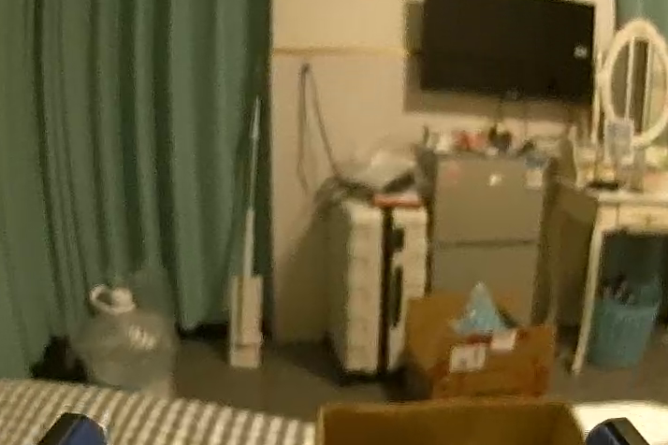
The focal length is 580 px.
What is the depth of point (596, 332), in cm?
204.3
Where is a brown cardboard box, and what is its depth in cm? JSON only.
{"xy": [446, 365], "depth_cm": 163.1}
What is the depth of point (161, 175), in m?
2.163
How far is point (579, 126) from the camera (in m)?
2.187
